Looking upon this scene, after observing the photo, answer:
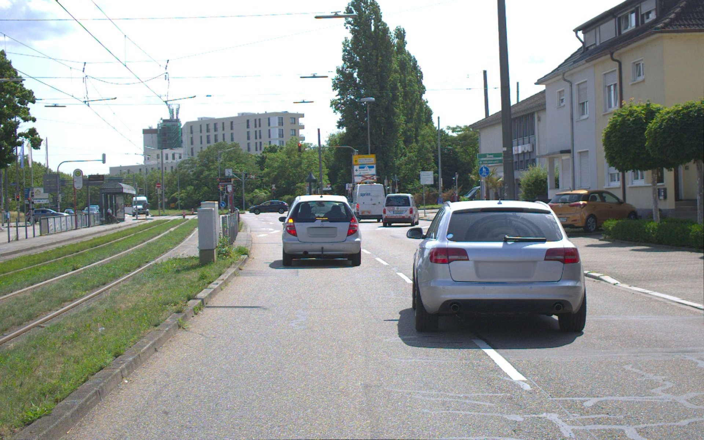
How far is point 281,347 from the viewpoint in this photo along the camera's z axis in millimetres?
12694

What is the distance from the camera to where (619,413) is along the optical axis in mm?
8964

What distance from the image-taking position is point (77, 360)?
1156cm

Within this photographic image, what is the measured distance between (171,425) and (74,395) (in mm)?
952

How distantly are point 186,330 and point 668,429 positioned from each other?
265 inches

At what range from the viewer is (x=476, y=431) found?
836 centimetres

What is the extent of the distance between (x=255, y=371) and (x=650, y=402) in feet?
11.3

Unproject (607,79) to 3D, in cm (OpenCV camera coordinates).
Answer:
(1038, -543, 5056)

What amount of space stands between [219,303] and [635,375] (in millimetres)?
7959

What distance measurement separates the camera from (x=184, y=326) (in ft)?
45.1

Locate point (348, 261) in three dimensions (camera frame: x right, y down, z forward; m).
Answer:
(-0.02, 1.01, 28.07)

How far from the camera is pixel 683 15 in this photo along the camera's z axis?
4224cm

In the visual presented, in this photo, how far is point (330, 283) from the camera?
70.3 ft

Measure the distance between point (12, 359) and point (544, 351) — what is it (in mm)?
5160

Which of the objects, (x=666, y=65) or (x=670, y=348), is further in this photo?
(x=666, y=65)

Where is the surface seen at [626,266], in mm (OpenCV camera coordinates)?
(5337, 968, 24249)

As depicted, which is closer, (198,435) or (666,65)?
(198,435)

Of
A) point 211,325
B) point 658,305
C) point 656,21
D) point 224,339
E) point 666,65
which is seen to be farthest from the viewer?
point 656,21

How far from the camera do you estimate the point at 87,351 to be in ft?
40.9

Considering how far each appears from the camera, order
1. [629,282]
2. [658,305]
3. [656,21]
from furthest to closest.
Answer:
1. [656,21]
2. [629,282]
3. [658,305]

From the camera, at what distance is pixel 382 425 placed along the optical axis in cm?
841

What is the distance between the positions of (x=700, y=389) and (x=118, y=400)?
4.57 meters
